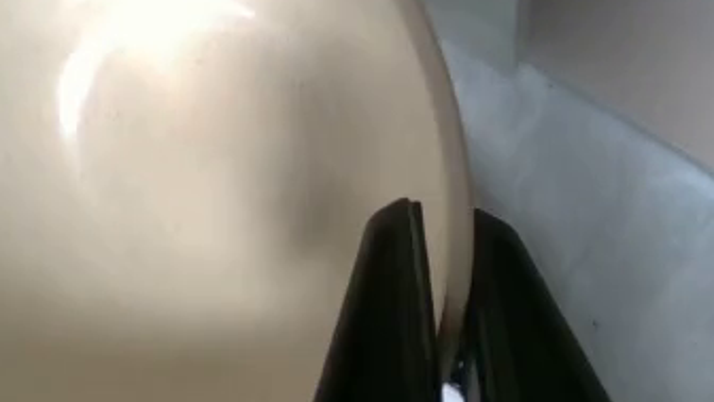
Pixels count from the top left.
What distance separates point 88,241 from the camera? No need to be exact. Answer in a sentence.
In this image, the depth of point 88,241 is roughly 21 centimeters.
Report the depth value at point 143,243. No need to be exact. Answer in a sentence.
Judging by eye, point 143,243 is 21 centimeters from the camera.
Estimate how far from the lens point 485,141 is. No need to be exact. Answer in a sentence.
The camera's distance to point 485,141 comes out to 65 centimeters.
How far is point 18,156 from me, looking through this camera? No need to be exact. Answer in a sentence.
From the lens, point 18,156 is about 21 centimeters away.
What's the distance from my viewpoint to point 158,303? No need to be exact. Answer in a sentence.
Measured from the camera, point 158,303 is 21 centimeters away.
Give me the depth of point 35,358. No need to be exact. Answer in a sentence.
From the viewpoint of this photo, point 35,358 is 20 centimeters away.
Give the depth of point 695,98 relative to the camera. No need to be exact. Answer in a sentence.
The distance from the camera to point 695,98 is 51 centimeters.
